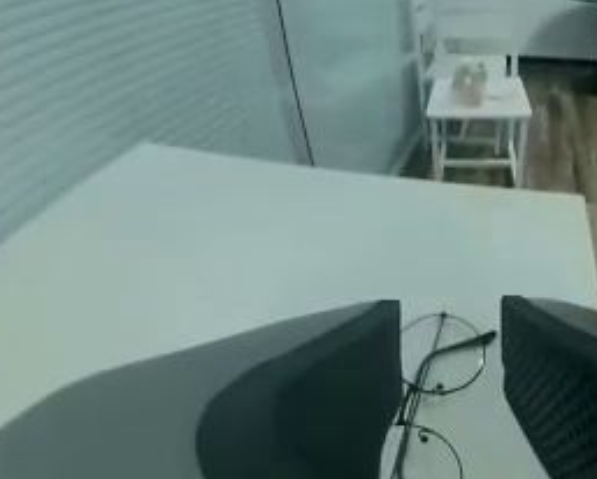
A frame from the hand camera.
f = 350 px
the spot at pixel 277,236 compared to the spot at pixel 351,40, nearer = spot at pixel 277,236
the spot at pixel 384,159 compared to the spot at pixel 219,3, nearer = spot at pixel 219,3
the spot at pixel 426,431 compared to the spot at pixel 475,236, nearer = spot at pixel 426,431
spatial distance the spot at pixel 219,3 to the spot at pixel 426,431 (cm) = 73.6
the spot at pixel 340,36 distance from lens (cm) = 95.2
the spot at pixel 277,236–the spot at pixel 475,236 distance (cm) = 17.0
